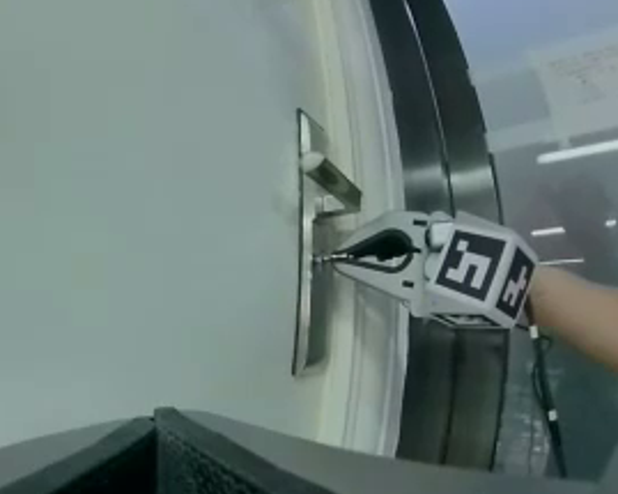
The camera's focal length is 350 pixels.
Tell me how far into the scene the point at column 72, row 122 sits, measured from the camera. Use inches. The point at column 72, row 122 sits about 7.2in away.
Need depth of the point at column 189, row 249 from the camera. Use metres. Maybe 0.271m.
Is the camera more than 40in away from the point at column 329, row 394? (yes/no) no
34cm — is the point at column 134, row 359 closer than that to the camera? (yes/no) yes
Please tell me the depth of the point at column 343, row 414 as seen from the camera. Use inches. That's 17.9in.
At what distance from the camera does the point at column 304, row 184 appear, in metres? About 0.452m from the camera.
